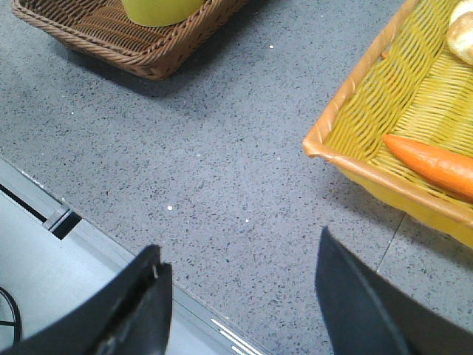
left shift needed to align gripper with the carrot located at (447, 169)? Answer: no
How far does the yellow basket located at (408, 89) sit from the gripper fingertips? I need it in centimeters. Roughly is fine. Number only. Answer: 31
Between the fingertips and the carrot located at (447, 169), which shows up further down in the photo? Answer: the fingertips
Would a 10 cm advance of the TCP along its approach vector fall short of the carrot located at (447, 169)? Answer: yes
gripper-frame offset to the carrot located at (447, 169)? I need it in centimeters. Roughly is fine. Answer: 16 to the right / 3 down / 17 forward
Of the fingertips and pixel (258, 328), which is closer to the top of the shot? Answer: the fingertips
